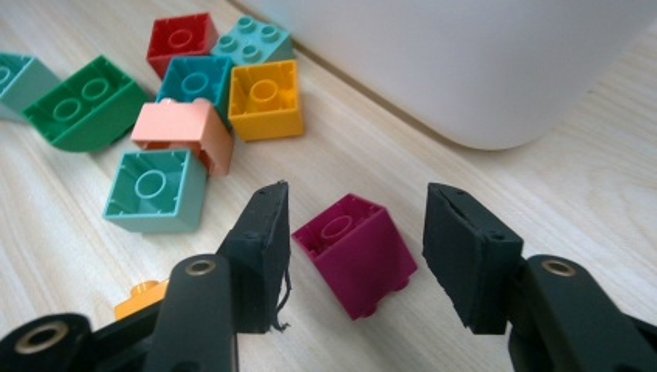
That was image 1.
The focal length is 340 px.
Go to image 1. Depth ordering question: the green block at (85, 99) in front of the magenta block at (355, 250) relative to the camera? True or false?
False
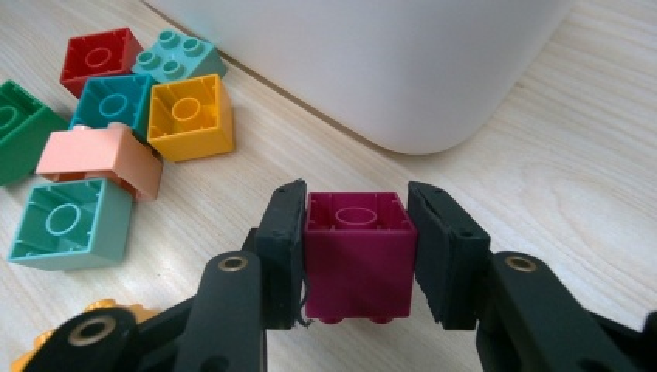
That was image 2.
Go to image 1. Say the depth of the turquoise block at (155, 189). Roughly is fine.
15 cm
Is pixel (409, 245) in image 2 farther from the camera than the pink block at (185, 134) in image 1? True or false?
False
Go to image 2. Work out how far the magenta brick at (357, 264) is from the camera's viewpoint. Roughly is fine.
9 cm
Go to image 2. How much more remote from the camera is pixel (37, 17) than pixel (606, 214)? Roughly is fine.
8 cm
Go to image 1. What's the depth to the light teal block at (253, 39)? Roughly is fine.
18 cm
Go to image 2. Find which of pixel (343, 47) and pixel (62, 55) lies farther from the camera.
Pixel (62, 55)
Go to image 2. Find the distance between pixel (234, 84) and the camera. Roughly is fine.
18 cm
